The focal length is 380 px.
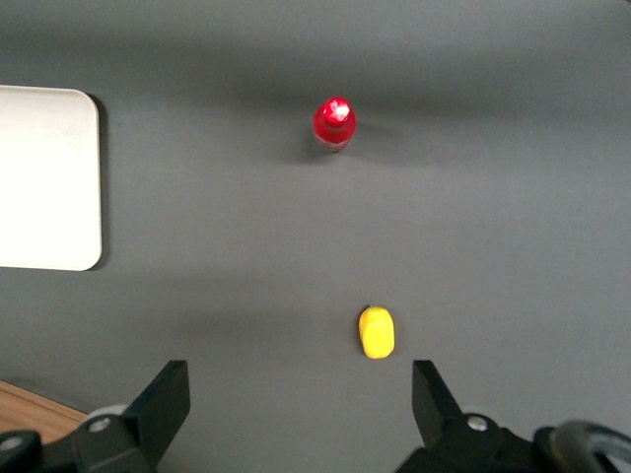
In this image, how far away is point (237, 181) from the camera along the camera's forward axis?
22.29 inches

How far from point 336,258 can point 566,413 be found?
0.458 meters

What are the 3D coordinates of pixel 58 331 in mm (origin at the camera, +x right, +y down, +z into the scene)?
(-416, 151, 599)

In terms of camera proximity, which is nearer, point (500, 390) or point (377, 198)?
point (377, 198)

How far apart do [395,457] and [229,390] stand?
0.977 feet

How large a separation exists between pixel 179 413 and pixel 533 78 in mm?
619

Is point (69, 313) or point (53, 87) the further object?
point (69, 313)

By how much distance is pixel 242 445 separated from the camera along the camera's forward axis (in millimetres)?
625

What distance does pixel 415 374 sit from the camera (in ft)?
0.476

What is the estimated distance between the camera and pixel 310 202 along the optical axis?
570 mm

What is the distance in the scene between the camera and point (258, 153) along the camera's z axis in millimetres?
560

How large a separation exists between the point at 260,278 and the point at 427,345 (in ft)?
0.928

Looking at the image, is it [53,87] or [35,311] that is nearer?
[53,87]

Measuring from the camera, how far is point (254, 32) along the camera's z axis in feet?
1.762

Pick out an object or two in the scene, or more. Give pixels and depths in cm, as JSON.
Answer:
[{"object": "cream-white tray", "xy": [44, 177], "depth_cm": 56.5}, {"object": "coke bottle", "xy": [334, 122], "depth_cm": 37.7}]

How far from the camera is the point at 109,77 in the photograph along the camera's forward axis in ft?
1.791

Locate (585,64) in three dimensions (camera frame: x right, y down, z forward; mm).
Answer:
(382, -249, 543)

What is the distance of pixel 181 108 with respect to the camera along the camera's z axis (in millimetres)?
552
